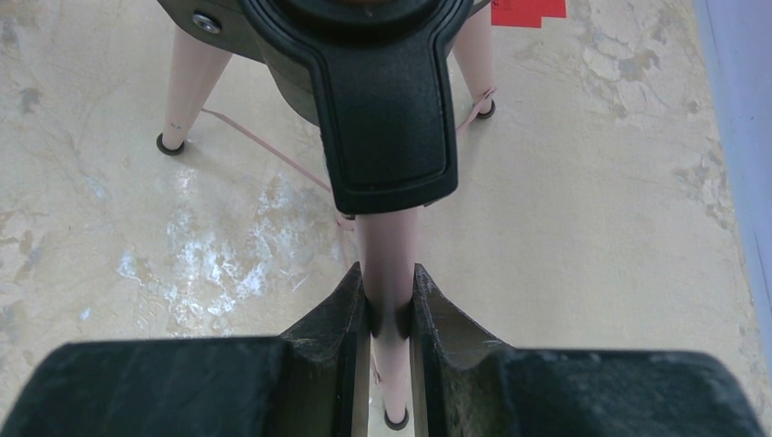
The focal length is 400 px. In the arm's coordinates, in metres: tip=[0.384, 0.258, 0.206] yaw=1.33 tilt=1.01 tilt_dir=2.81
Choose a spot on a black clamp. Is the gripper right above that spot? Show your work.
Black clamp: at (386, 100)
Spot straight below the gripper: (388, 293)
Gap right in the picture ≈ -0.009 m
Gap up in the picture ≈ 0.037 m
Picture right, in the arm's axes = (cos(yaw), sin(yaw)) = (cos(1.33), sin(1.33)) = (0.238, 0.971)
Picture up, in the arm's axes = (-sin(yaw), cos(yaw)) = (-0.971, 0.238)
Move = gap right × picture right + gap up × picture up = -0.009 × (0.238, 0.971) + 0.037 × (-0.971, 0.238) = (-0.038, 0.000) m
Target = tip + move = (0.384, 0.258) + (-0.038, 0.000) = (0.346, 0.258) m
Distance to move = √((-0.038)² + 0.000²) = 0.038 m
Lined up (within 0.02 m)? 0.038 ≥ 0.02, so no
